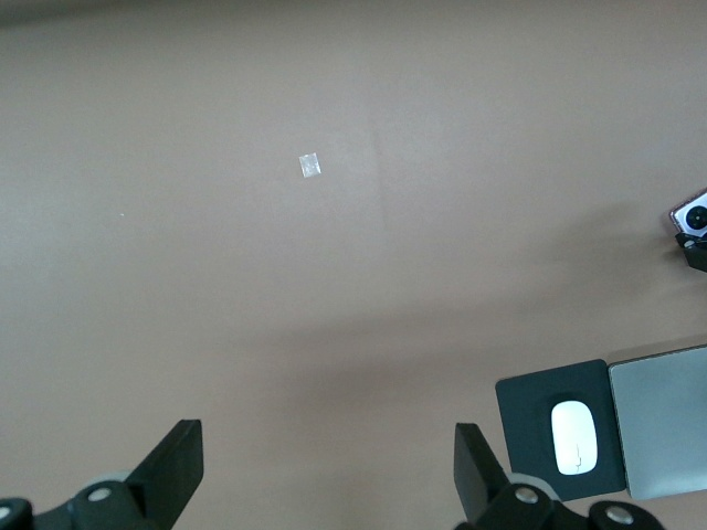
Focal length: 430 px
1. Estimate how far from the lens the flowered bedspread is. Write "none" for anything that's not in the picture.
none
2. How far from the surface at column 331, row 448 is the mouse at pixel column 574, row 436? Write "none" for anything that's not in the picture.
36 cm
